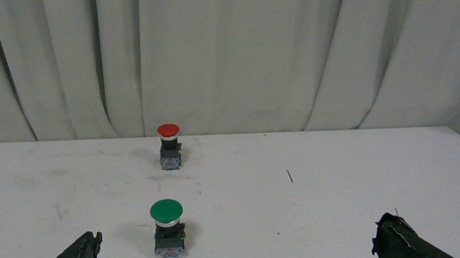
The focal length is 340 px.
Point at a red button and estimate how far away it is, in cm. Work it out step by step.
Position in the image: (167, 130)
Opposite edges: (157, 130), (178, 130)
Size in the image = 178 - 157 = 21 px
Physical size ≈ 3.7 cm
Depth = focal length · physical size / size in the image = 340 · 3.7 / 21 = 59.9 cm
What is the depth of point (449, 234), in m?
0.459
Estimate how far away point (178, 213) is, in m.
0.399
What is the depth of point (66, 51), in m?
0.588
